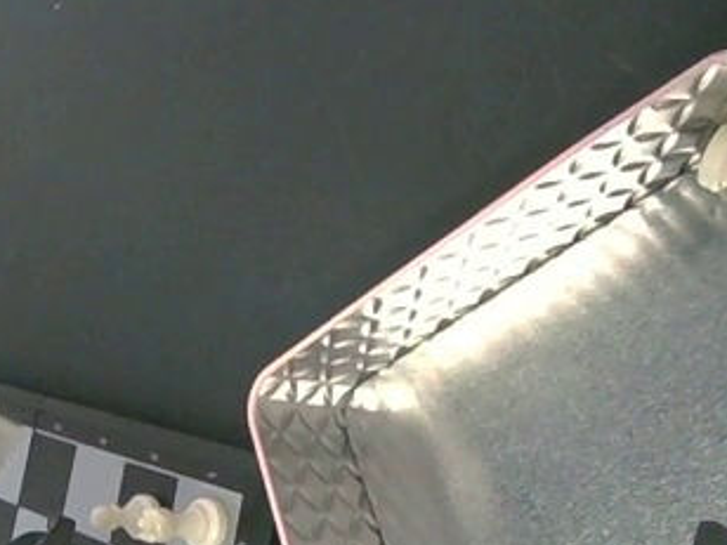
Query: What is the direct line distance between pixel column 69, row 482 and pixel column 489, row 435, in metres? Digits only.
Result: 0.185
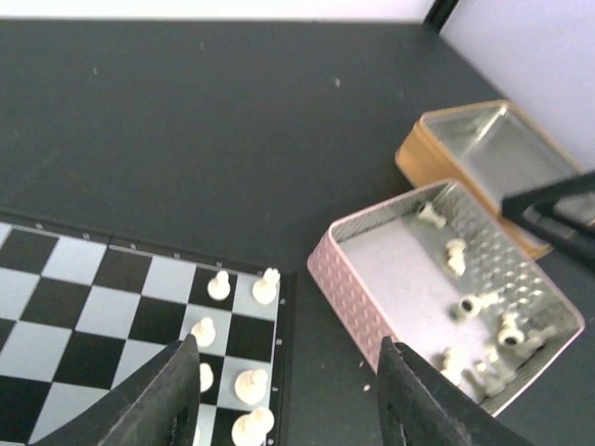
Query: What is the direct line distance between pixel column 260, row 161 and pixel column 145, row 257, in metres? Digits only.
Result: 0.160
